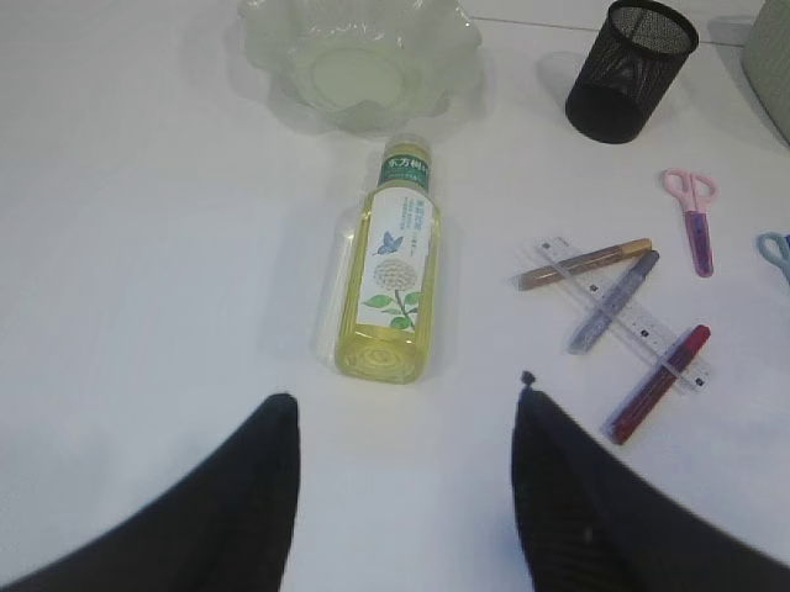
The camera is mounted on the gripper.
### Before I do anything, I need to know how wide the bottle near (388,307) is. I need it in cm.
5.7 centimeters

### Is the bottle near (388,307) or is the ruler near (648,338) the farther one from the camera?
The ruler

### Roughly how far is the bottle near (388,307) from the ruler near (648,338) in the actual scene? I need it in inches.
8.5 inches

